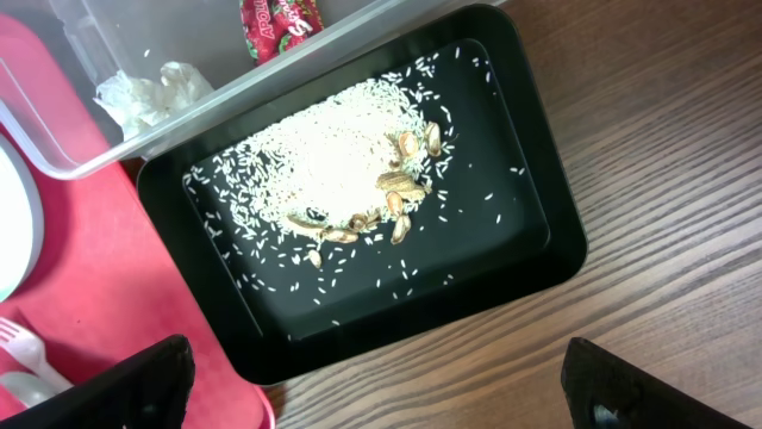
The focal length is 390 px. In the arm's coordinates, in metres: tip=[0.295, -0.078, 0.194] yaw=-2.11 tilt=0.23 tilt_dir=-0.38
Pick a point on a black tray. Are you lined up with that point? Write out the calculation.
Black tray: at (508, 257)
Spot straight below the gripper: (388, 207)
Error right in the picture: about 0.093 m
Error up in the picture: about -0.038 m
Picture right, in the arm's axes = (cos(yaw), sin(yaw)) = (cos(-2.11), sin(-2.11)) = (-0.513, -0.858)
Picture up, in the arm's axes = (-sin(yaw), cos(yaw)) = (0.858, -0.513)
Move = error right * picture right + error up * picture up = 0.093 * (-0.513, -0.858) + (-0.038) * (0.858, -0.513) = (-0.080, -0.060) m
Target = tip + move = (0.295, -0.078) + (-0.080, -0.060) = (0.215, -0.138) m
Distance to move = sqrt((-0.080)^2 + (-0.060)^2) = 0.100 m
Lined up (within 0.02 m)? 0.100 >= 0.02, so no
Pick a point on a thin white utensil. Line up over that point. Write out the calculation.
Thin white utensil: at (22, 343)
Spot straight below the gripper: (388, 207)
Error right in the picture: about -0.323 m
Error up in the picture: about -0.129 m
Picture right, in the arm's axes = (cos(yaw), sin(yaw)) = (cos(-2.11), sin(-2.11)) = (-0.513, -0.858)
Picture up, in the arm's axes = (-sin(yaw), cos(yaw)) = (0.858, -0.513)
Move = error right * picture right + error up * picture up = -0.323 * (-0.513, -0.858) + (-0.129) * (0.858, -0.513) = (0.055, 0.343) m
Target = tip + move = (0.295, -0.078) + (0.055, 0.343) = (0.350, 0.265) m
Distance to move = sqrt(0.055^2 + 0.343^2) = 0.347 m
Lined up before moving (within 0.02 m)? 0.347 >= 0.02, so no
